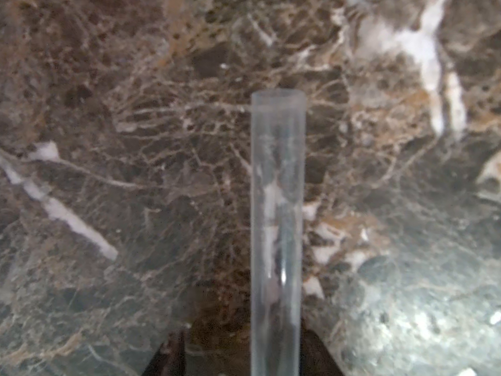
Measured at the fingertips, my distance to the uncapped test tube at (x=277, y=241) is 0.034 m.
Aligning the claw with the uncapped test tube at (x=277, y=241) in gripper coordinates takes 0.013 m right and 0.030 m up.
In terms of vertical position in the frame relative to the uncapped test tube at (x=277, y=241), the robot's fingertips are further down.
